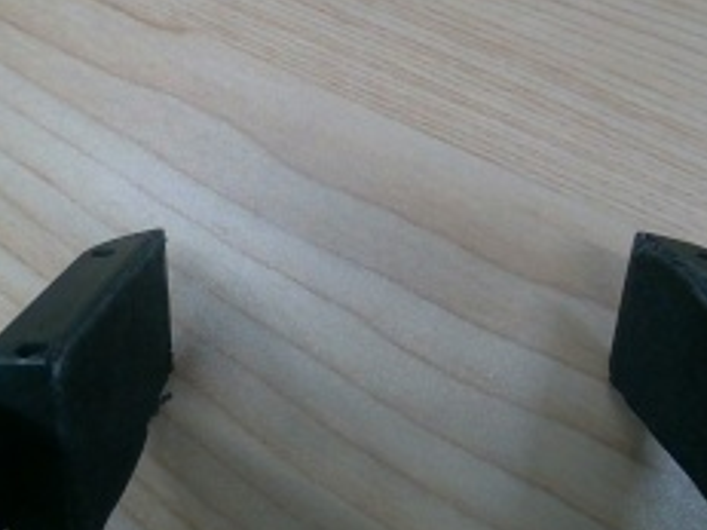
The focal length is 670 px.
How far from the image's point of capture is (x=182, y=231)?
0.384 feet

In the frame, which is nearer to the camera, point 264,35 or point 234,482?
point 234,482

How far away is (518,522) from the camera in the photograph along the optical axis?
9.8cm

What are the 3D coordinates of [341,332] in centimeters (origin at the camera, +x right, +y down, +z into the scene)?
(-0.2, 1.1, 11.0)

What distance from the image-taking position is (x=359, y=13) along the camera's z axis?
14.2cm

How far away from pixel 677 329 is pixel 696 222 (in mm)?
49

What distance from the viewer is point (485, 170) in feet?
0.410

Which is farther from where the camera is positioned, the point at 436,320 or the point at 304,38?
the point at 304,38

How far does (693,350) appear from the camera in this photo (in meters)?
0.078

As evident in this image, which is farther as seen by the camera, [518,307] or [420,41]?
[420,41]

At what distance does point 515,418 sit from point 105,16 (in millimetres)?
115

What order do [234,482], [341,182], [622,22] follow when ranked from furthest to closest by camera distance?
[622,22], [341,182], [234,482]

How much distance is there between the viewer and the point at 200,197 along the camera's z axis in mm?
120

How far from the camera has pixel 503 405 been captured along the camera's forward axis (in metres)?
0.105

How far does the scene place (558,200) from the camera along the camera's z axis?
0.122m

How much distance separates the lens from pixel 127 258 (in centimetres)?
7.9

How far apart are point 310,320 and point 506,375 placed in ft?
0.107

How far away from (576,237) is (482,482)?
0.152 ft

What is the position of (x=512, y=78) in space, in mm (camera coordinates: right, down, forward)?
(32, -38, 135)

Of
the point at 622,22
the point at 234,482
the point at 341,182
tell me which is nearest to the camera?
the point at 234,482

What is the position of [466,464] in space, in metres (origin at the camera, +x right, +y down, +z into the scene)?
(0.017, 0.030, 0.101)

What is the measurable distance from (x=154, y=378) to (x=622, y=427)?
0.071 m

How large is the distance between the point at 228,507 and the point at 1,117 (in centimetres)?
8.7
